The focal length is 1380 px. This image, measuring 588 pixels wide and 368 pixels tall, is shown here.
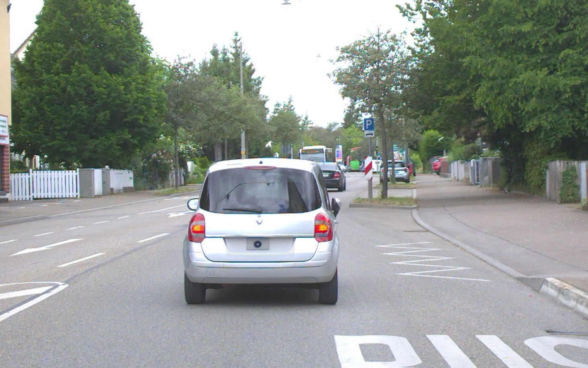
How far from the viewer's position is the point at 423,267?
790 inches

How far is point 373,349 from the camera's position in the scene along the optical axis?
442 inches

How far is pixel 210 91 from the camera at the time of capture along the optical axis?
71328mm

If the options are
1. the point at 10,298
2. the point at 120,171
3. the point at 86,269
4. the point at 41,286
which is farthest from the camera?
the point at 120,171

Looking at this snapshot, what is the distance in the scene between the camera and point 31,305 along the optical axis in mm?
15203

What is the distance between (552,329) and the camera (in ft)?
42.6

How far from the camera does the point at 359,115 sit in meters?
45.2

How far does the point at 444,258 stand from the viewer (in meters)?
21.8

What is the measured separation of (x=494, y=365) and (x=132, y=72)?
60.8 m

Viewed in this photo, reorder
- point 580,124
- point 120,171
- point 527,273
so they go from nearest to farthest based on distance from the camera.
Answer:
1. point 527,273
2. point 580,124
3. point 120,171

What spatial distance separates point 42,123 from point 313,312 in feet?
174

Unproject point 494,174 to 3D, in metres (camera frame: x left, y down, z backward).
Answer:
(-8.90, -0.40, -61.07)

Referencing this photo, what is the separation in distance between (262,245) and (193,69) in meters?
58.2

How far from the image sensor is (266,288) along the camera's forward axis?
46.5ft

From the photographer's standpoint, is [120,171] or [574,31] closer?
[574,31]

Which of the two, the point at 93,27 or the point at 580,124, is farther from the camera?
the point at 93,27

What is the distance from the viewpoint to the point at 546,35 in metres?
41.1

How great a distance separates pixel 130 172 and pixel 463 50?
29673 millimetres

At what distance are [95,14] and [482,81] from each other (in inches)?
1011

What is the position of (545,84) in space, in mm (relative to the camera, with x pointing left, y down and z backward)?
(-7327, -2891, -40161)

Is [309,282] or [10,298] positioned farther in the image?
[10,298]

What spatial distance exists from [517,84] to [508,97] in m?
0.48

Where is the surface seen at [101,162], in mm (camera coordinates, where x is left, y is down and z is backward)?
(9359, -1024, -67139)
